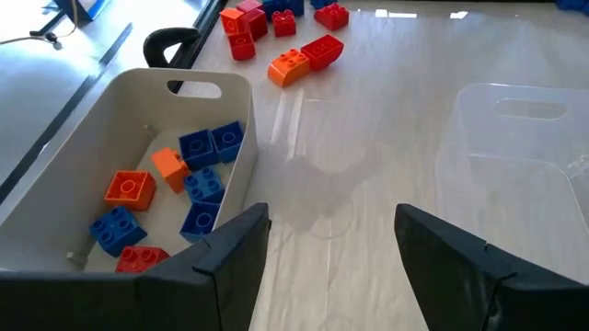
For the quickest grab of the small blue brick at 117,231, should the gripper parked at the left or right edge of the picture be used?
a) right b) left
b) left
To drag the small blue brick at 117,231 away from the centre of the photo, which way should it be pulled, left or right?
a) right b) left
b) left
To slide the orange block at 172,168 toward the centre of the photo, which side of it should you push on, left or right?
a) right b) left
b) left
